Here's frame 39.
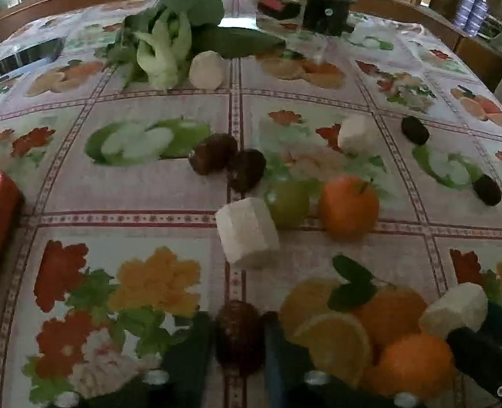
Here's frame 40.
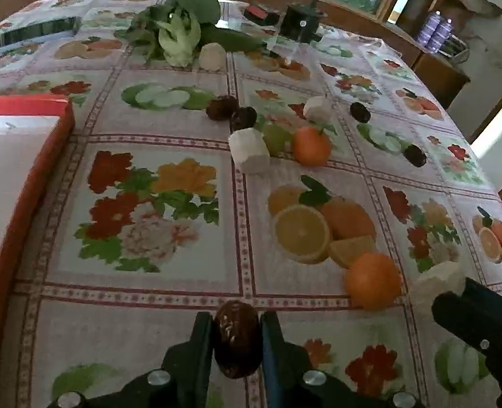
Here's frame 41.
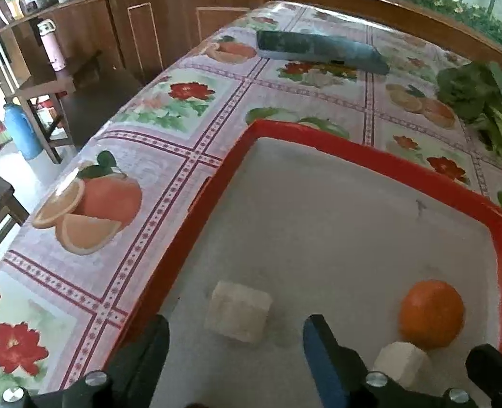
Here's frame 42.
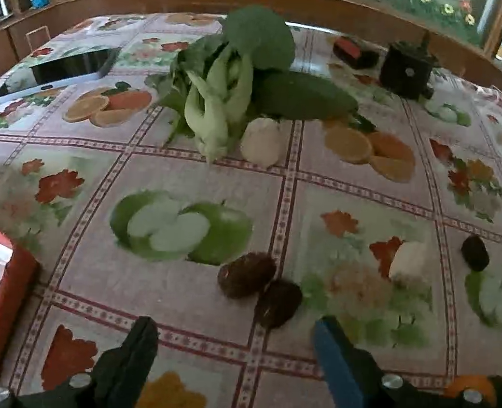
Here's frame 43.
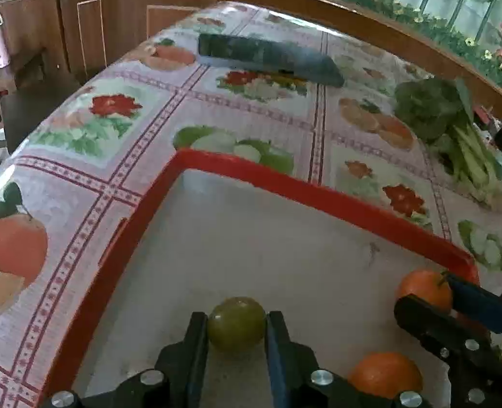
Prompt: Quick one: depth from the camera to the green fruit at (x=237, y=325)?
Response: roughly 0.106 m

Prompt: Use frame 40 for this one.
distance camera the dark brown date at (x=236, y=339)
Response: roughly 0.101 m

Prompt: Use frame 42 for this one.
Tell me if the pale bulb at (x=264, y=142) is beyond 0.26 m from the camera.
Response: no

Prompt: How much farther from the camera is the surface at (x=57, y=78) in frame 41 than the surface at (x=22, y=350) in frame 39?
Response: 0.855 m

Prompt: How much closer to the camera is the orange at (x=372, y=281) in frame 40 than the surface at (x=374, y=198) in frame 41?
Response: 0.028 m

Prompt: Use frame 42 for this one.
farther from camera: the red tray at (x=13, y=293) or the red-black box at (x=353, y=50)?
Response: the red-black box

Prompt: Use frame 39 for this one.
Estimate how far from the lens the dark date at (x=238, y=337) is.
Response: roughly 0.104 m

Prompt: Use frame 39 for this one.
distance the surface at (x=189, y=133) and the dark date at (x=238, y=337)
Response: roughly 0.136 m

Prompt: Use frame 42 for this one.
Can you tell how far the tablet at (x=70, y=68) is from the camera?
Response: roughly 0.286 m

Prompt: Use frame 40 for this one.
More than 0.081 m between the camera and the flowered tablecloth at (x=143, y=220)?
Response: yes

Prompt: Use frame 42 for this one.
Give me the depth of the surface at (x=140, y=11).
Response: roughly 0.920 m

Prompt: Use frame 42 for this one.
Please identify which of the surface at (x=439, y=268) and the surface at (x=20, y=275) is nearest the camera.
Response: the surface at (x=20, y=275)

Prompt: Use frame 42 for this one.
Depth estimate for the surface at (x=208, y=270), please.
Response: roughly 0.154 m

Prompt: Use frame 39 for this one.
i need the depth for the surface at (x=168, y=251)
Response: roughly 0.140 m

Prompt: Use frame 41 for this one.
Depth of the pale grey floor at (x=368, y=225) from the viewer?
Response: roughly 0.177 m

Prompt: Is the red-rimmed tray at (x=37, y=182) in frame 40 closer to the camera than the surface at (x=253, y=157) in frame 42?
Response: yes

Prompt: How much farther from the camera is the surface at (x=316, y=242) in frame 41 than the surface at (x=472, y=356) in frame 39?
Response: 0.082 m

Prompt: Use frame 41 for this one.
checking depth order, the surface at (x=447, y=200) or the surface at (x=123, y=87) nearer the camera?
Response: the surface at (x=447, y=200)

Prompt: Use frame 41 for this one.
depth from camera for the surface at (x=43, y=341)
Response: roughly 0.120 m

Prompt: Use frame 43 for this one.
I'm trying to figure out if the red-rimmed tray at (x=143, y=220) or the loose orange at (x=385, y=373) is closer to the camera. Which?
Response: the loose orange

